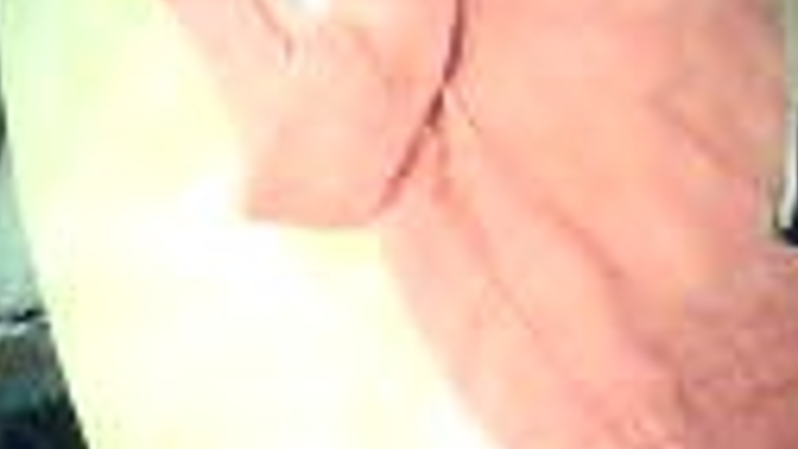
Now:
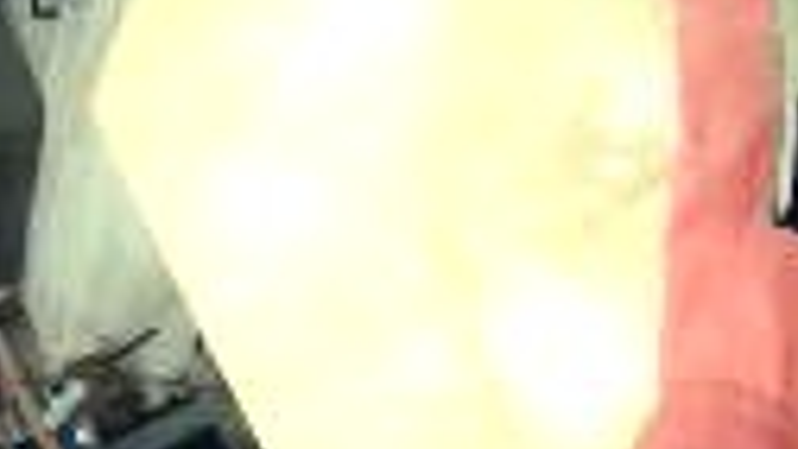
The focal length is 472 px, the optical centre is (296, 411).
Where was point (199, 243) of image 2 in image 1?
[24, 80]
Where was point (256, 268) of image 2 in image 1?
[52, 80]
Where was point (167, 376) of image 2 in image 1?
hidden
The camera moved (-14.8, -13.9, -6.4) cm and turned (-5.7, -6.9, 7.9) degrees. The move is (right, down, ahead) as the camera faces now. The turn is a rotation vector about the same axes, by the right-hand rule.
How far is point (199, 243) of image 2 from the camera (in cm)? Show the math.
In image 1: (24, 80)
Lens distortion: too large to triangulate
Estimated depth ≈ 37.4 cm
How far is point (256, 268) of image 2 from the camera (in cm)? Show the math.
In image 1: (52, 80)
Lens distortion: too large to triangulate
Estimated depth ≈ 33.6 cm
